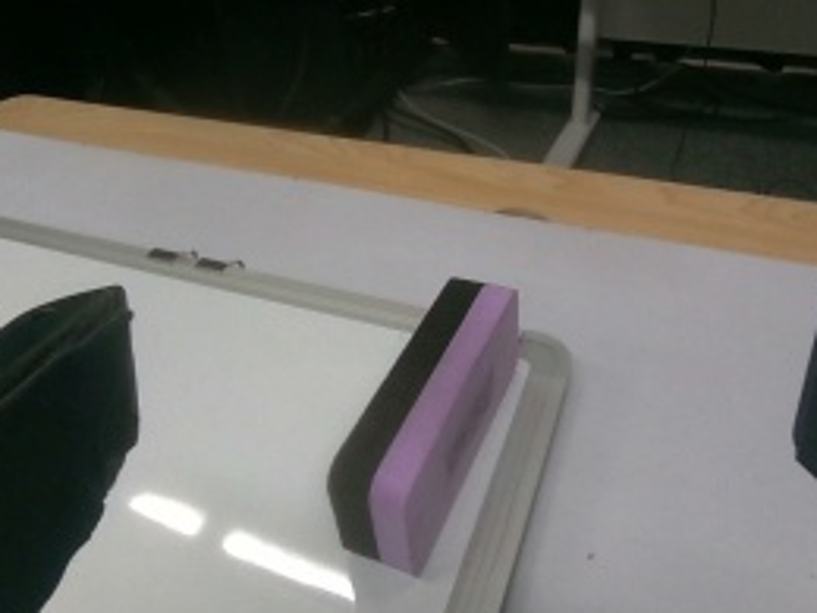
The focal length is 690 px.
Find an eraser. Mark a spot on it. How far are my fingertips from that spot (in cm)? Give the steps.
Where the fingertips would meet: pixel (448, 316), depth ≈ 11.2 cm
Eraser: pixel (432, 425), depth ≈ 22.3 cm
Forward = object depth - fingertip depth = 22.3 - 11.2 = 11.1 cm
Right of the fingertips ≈ 0.3 cm
Down from the fingertips ≈ 4.2 cm
Total distance = √(forward² + right² + down²) = √(11.1² + 0.3² + 4.2²) = 11.9 cm
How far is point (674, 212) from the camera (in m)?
0.442
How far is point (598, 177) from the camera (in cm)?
48.3
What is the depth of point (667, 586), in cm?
23.6
